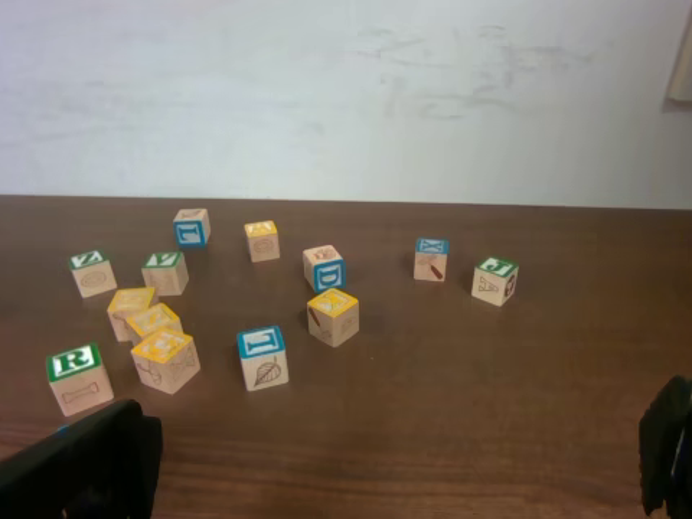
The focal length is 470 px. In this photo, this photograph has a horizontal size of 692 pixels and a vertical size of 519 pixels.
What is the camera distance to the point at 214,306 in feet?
1.410

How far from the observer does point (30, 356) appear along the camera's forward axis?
377mm

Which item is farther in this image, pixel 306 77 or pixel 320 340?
pixel 306 77

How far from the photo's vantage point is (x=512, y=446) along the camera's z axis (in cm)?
28.8

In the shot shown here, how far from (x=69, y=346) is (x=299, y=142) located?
0.345 metres

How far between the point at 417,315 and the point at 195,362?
184 millimetres

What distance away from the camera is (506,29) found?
20.14 inches

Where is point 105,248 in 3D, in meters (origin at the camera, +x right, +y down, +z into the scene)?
(-0.262, -0.012, 0.529)

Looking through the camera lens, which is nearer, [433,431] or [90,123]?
[433,431]

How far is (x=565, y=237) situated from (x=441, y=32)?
0.275m

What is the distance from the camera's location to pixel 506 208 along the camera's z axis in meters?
0.604

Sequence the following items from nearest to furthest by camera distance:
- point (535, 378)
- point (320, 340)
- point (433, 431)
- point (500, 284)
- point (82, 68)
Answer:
1. point (433, 431)
2. point (535, 378)
3. point (320, 340)
4. point (500, 284)
5. point (82, 68)

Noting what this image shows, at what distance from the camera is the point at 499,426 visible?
30.2cm

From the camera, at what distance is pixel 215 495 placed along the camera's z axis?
26.9 cm

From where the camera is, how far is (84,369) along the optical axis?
0.317 m

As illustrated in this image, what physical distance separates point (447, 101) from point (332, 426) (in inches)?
16.21

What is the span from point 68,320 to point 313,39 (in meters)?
0.385

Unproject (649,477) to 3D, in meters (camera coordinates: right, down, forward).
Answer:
(0.059, 0.042, 0.086)

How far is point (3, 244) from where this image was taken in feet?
1.785

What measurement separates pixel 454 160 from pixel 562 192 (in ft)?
0.500

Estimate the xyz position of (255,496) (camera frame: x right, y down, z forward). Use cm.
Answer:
(-5.0, 13.4, 26.7)

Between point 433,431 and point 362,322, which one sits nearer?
point 433,431

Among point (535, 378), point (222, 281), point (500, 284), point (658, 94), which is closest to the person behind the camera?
point (535, 378)
